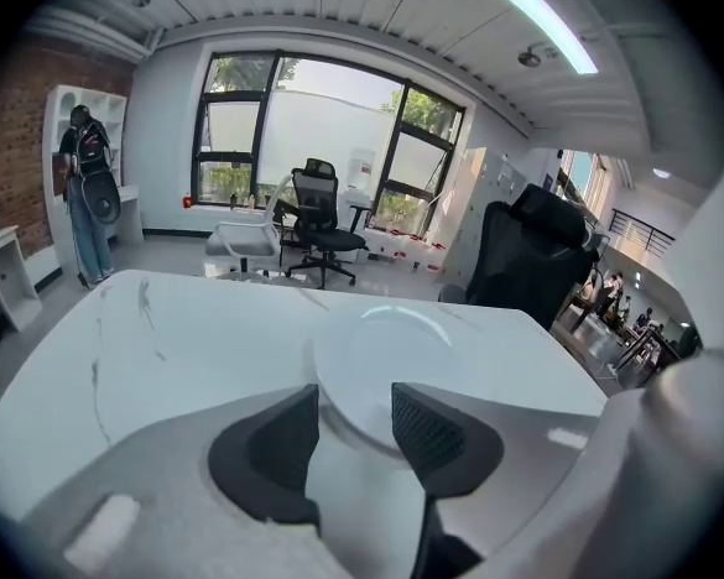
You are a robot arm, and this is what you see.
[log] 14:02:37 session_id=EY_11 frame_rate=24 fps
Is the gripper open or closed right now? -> It's open
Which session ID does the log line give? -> The session ID is EY_11.
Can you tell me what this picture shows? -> A gripper with two black fingers reaches over a white marble-look table in a bright room with office chairs, large windows and a person wearing a backpack by some shelves.
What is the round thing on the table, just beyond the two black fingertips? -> A white plate
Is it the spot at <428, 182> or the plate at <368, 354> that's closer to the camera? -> the plate at <368, 354>
